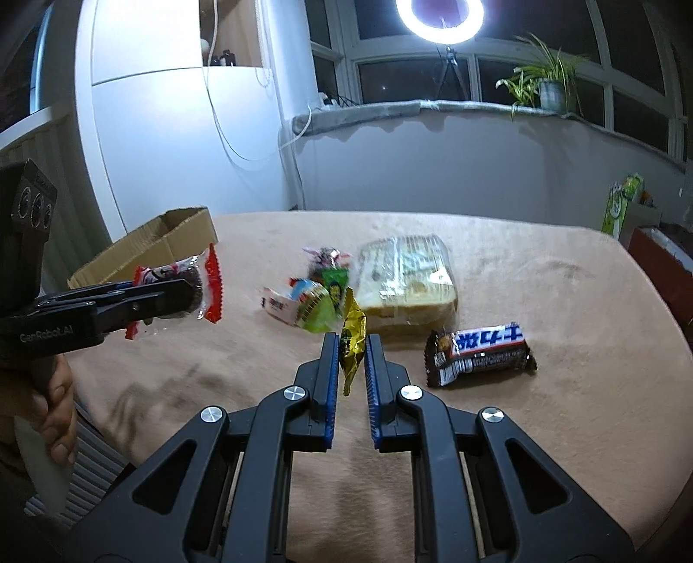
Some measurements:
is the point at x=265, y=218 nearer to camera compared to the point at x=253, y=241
No
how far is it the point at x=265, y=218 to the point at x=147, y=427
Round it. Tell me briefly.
That's roughly 40 centimeters.
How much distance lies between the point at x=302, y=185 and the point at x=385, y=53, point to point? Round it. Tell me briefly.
Straight line: 100 centimeters.
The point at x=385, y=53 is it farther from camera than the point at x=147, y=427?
Yes
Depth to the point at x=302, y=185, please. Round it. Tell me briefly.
Around 90 centimeters.
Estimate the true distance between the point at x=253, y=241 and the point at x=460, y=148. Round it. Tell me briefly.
The distance is about 62 centimeters.
